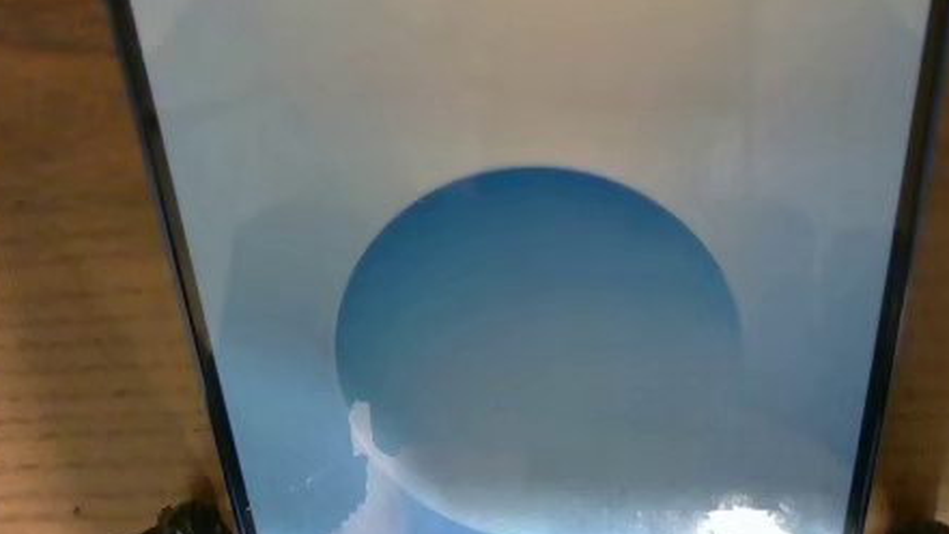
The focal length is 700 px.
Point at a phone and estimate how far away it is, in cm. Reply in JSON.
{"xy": [539, 143], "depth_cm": 6.6}
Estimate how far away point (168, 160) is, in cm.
6.7
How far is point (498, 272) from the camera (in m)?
0.071
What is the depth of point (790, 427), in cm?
7.8
